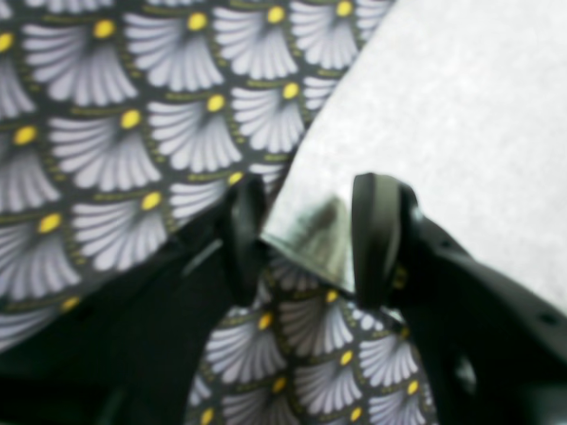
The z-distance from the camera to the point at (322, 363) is 124 millimeters.
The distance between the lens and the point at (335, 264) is 120 millimeters.
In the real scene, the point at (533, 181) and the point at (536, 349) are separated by 130 millimeters, point to point.
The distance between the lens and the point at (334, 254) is 120 millimeters.
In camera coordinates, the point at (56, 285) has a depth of 103 millimeters.
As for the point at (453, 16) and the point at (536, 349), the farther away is the point at (453, 16).
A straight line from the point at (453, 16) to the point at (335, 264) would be 117 millimeters long.
